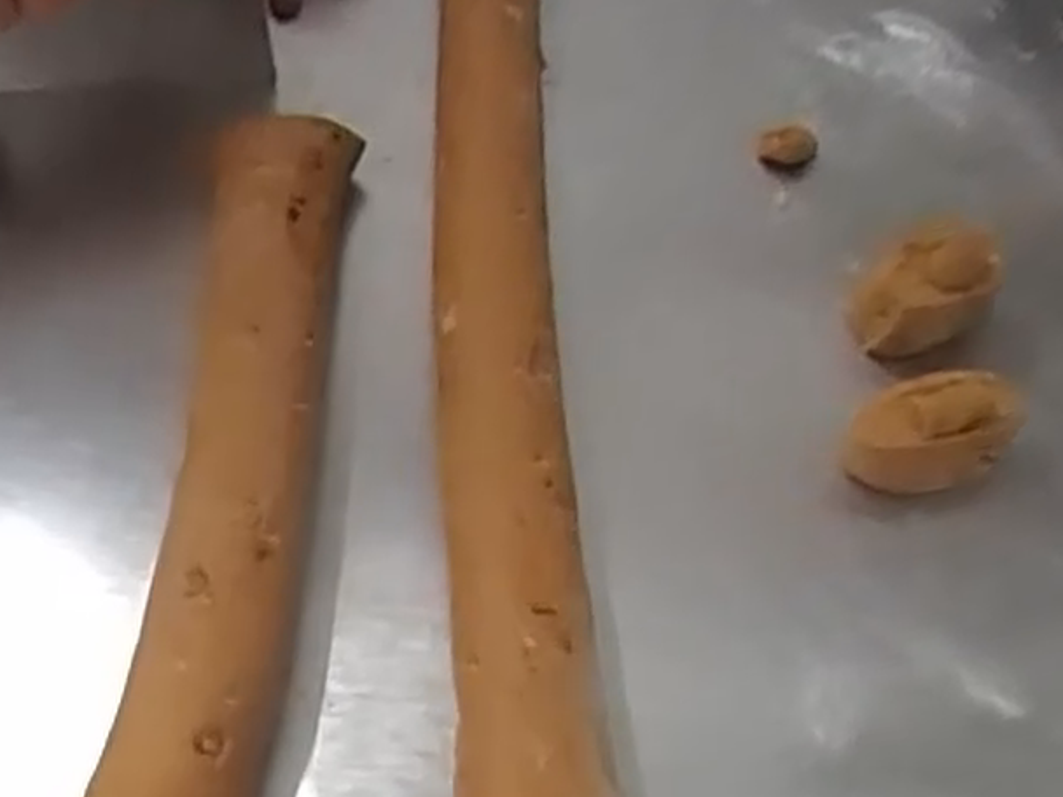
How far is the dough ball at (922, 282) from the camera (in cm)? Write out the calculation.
Endpoints: (851, 291), (995, 291)
Physical span: about 6.3 cm
Apparent span = 995 - 851 = 144 px
Focal length: about 1330 px
Distance = focal length * physical span / apparent span = 1330 * 6.3 / 144 = 58.2 cm
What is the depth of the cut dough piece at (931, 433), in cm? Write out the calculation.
Endpoints: (842, 450), (1021, 417)
Physical span: about 7.5 cm
Apparent span = sqrt((1021 - 842)^2 + (450 - 417)^2) = 182 px
Distance = focal length * physical span / apparent span = 1330 * 7.5 / 182 = 54.8 cm
